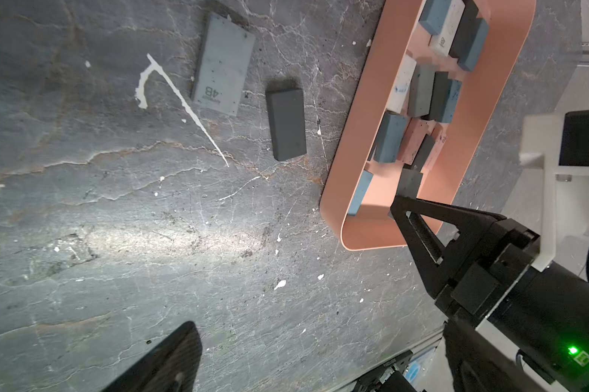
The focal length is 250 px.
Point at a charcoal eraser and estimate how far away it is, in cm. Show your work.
Location: (286, 124)
Edges: (270, 127), (304, 123)
Apparent size = √((304 - 270)² + (127 - 123)²) = 34 px
Physical size ≈ 2.5 cm
Depth = focal length · physical size / apparent size = 250 · 2.5 / 34 = 18.4 cm
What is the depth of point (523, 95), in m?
0.435
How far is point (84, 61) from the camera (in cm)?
11.3
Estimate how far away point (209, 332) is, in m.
0.212
